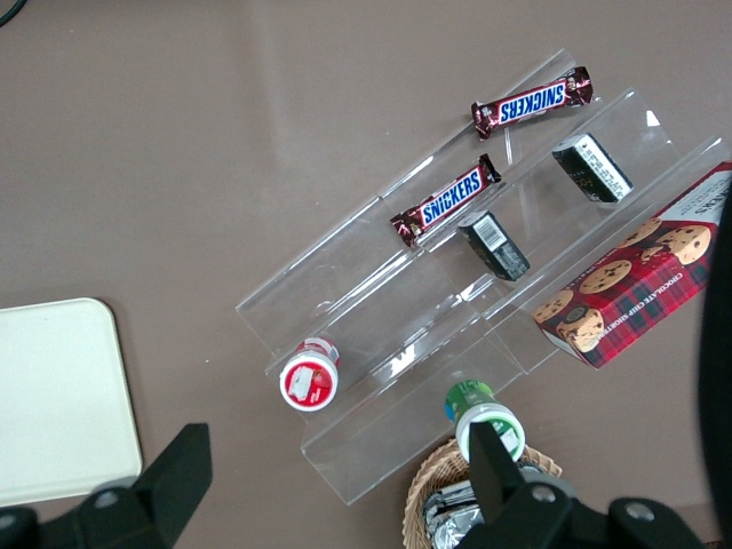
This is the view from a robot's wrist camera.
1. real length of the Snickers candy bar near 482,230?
77mm
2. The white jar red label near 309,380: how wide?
55mm
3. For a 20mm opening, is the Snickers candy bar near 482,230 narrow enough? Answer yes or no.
no
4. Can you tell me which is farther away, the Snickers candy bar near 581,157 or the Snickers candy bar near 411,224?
the Snickers candy bar near 411,224
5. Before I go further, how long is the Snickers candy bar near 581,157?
77mm
